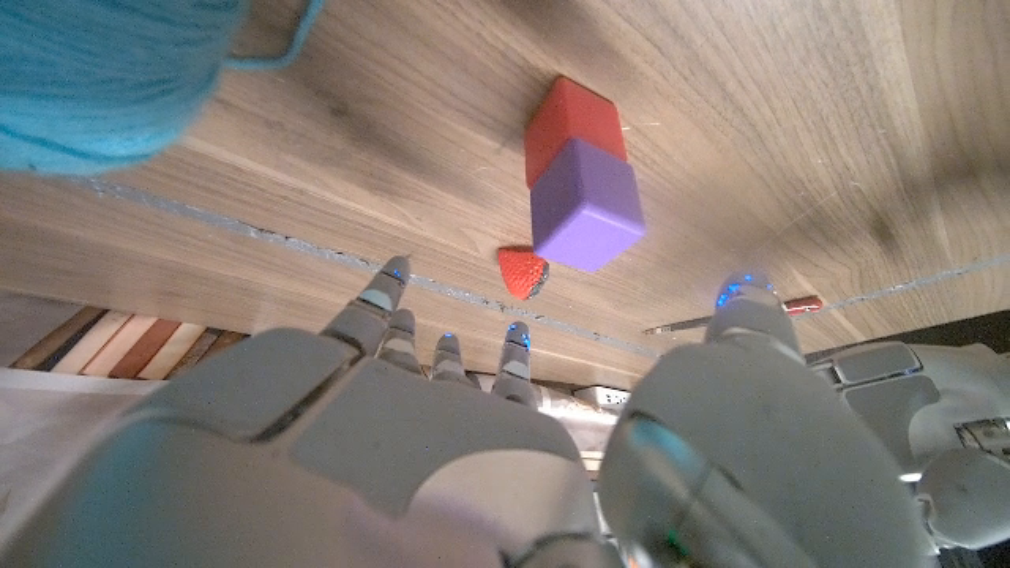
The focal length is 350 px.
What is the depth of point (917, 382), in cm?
25.3
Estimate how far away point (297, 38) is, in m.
0.17
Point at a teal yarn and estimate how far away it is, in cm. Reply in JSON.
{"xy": [114, 62], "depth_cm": 9.2}
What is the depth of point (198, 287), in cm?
36.5
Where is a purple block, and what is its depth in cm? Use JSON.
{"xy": [584, 196], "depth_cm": 15.4}
